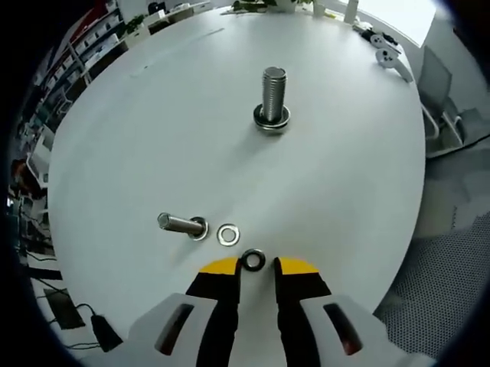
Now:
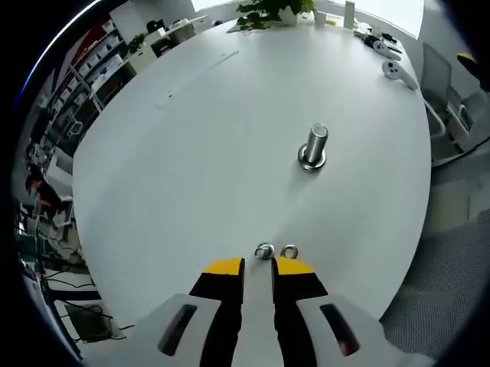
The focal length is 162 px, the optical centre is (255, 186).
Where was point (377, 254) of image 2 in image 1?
[356, 254]
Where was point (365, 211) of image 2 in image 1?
[342, 192]
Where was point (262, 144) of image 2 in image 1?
[219, 105]
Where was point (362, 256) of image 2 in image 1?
[334, 253]
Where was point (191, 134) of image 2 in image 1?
[151, 98]
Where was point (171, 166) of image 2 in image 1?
[125, 129]
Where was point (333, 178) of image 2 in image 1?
[299, 145]
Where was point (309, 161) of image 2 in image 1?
[268, 120]
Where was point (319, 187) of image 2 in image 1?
[279, 154]
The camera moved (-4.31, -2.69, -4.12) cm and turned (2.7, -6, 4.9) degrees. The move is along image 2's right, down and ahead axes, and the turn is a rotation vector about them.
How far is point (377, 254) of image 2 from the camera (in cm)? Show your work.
Same point in image 1: (356, 254)
Lens distortion: too large to triangulate
Depth by eye ≈ 14.6 cm
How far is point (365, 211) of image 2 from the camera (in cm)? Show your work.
Same point in image 1: (342, 192)
Lens distortion: too large to triangulate
Depth by eye ≈ 16.8 cm
